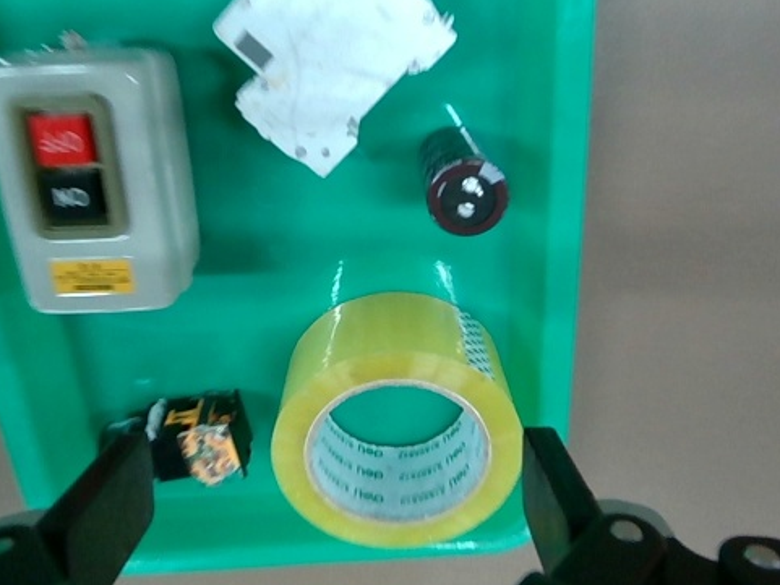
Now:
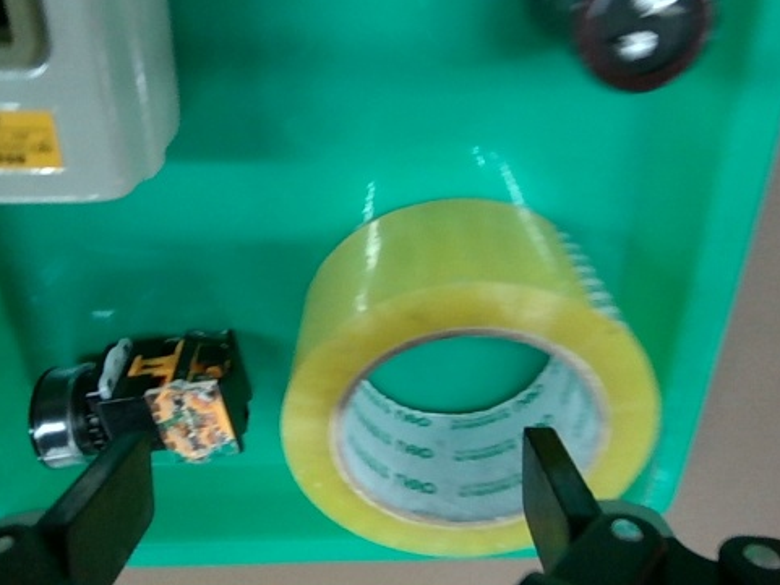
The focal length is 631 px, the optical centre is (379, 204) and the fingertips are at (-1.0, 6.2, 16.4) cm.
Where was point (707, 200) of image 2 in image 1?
[543, 290]
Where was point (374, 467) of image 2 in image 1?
[338, 483]
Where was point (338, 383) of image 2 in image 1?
[308, 420]
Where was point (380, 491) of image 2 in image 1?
[342, 499]
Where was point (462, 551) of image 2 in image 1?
[403, 542]
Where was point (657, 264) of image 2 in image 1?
[526, 334]
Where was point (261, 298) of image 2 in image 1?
[257, 366]
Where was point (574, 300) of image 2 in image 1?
[461, 361]
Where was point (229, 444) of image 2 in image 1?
[236, 472]
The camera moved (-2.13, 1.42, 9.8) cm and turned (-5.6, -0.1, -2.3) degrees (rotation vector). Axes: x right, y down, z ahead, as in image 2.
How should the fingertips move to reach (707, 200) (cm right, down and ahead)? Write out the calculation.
In image 1: (543, 290)
Lens distortion: small
Without the rotation = (543, 290) rotated by (5.6, 0.1, 2.3) degrees = (540, 234)
Disparity in x = 540 - 707 = -167 px
Pixels from centre = 540 - 379 = 161 px
Depth = (focal length × move right - pixels from centre × move ahead) / disparity = (631 × (-2.13) - 161 × 9.8) / (-167) = (-1344.03 - 1577.8) / (-167) = -2921.83 / (-167) = 17.5 cm
Right of the camera = (x - centre x) × depth / focal length = (707 - 379) × 17.5 / 631 = 9.1 cm
Down from the camera = (y - centre y) × depth / focal length = (200 - 204) × 17.5 / 631 = -0.1 cm
Offset = (right, down, depth) - fingertips = (9.1, -0.1, 17.5) - (-1.0, 6.2, 16.4) = (10.1, -6.3, 1.1) cm
Is that point where the fingertips would close? no
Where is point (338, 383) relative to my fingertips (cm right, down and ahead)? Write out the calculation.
In image 1: (308, 420)
Lens distortion: small
Without the rotation = (308, 420) rotated by (5.6, 0.1, 2.3) degrees = (304, 350)
Disparity in x = 304 - 338 = -34 px
Pixels from centre = 304 - 379 = -75 px
Depth = (focal length × move right - pixels from centre × move ahead) / disparity = (631 × (-2.13) - (-75) × 9.8) / (-34) = (-1344.03 - (-735)) / (-34) = -609.03 / (-34) = 17.9 cm
Right of the camera = (x - centre x) × depth / focal length = (338 - 379) × 17.9 / 631 = -1.2 cm
Down from the camera = (y - centre y) × depth / focal length = (383 - 204) × 17.9 / 631 = 5.1 cm
Offset = (right, down, depth) - fingertips = (-1.2, 5.1, 17.9) - (-1.0, 6.2, 16.4) = (-0.2, -1.1, 1.5) cm
Is that point where the fingertips would close? maybe
